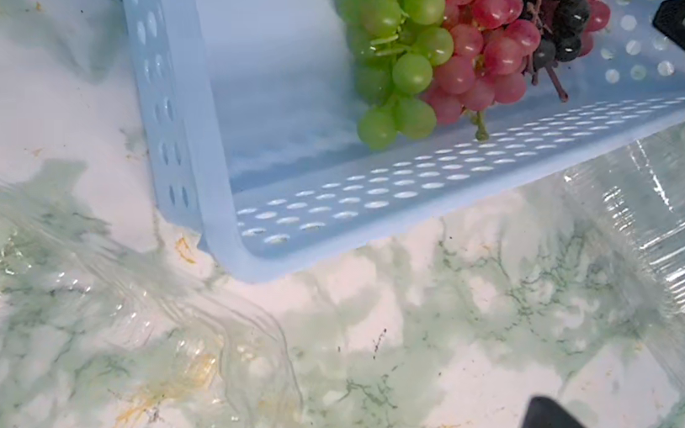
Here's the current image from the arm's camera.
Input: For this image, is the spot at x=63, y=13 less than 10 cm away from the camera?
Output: No.
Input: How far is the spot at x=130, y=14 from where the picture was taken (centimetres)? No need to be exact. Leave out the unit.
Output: 21
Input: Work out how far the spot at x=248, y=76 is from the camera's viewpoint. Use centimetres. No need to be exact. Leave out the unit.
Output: 26
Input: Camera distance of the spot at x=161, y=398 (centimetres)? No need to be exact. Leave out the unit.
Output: 24
